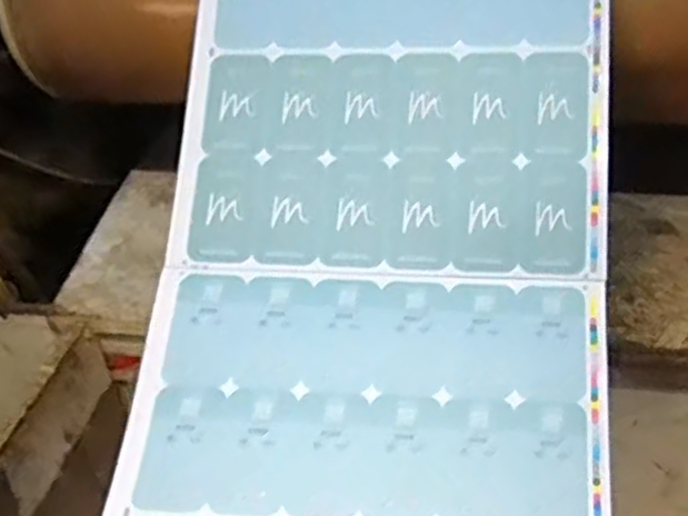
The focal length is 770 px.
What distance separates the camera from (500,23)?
664mm

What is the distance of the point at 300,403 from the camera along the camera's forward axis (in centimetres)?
60.4

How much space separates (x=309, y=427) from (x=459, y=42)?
1.138ft

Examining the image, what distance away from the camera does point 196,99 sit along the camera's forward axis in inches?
28.16

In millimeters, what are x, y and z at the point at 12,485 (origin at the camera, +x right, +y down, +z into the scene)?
(-285, 201, 729)

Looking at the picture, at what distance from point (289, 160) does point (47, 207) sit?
0.446 metres

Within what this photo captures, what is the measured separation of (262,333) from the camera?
0.634 meters

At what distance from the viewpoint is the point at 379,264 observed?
64.5 cm

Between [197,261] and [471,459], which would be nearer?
[471,459]

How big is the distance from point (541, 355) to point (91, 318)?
0.482 m

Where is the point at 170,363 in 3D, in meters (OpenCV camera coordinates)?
(-0.132, 0.084, 0.637)

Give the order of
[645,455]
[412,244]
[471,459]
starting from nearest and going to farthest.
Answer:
[471,459] → [412,244] → [645,455]

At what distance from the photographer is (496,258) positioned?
2.060 feet

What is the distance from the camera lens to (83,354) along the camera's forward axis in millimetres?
834

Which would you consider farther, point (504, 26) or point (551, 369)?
point (504, 26)

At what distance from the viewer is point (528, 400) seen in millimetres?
572

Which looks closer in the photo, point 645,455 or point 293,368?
point 293,368

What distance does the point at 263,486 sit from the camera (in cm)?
57.7

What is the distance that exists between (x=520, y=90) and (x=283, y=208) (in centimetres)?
22.4

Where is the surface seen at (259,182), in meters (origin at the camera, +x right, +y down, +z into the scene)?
(-0.068, -0.063, 0.683)

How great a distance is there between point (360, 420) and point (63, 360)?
0.353 meters

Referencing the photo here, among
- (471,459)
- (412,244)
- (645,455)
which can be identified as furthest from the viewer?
(645,455)

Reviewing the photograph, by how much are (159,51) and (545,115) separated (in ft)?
1.367
